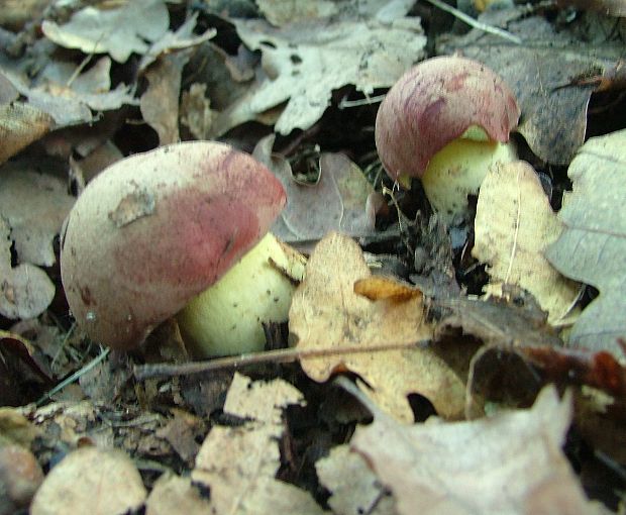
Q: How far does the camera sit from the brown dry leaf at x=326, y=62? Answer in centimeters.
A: Maybe 42.3 cm.
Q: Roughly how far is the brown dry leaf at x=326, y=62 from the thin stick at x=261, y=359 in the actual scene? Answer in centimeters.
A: About 20.1 cm.
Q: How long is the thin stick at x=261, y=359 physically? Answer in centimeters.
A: 8.2 cm end to end.
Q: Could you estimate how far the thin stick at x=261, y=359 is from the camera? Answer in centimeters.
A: That's 25.9 cm.
